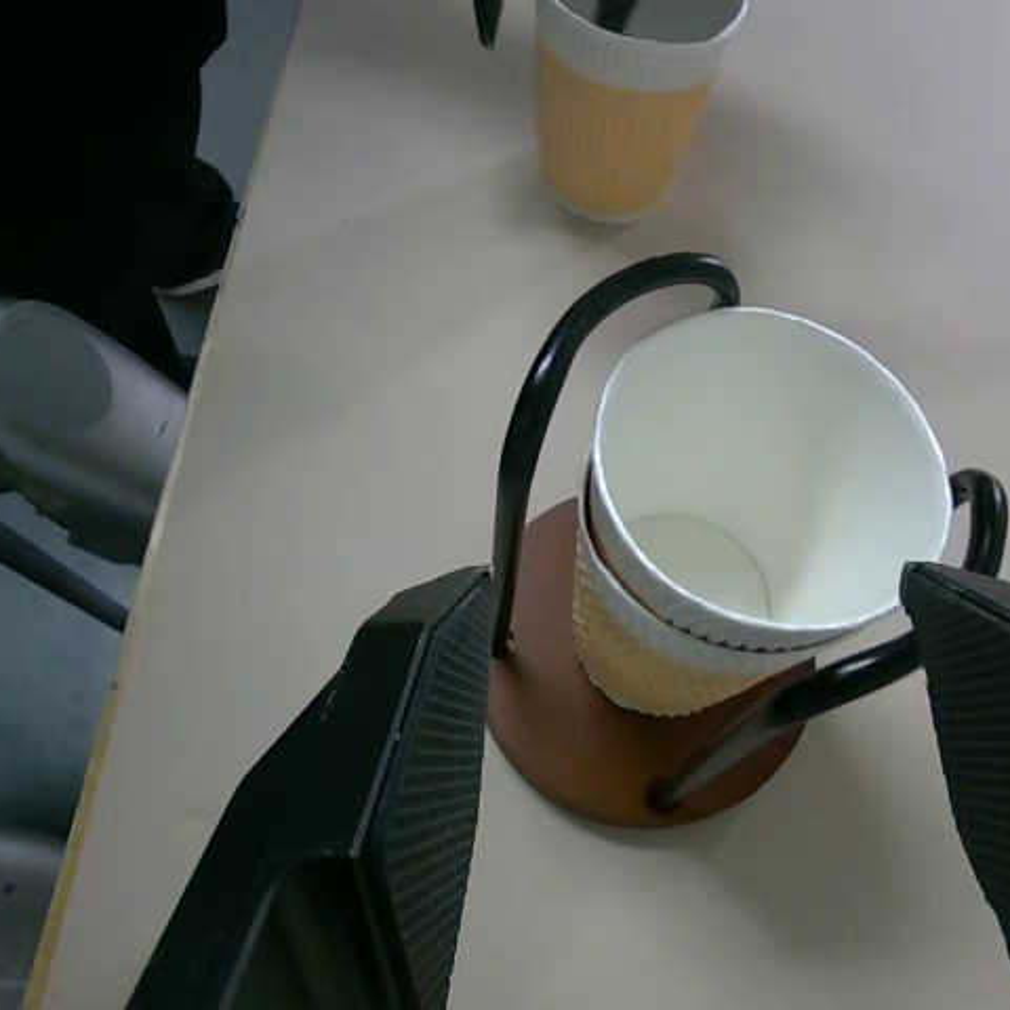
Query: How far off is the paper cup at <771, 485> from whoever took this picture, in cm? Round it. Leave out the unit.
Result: 22
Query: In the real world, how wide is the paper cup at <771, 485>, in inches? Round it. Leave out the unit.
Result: 3
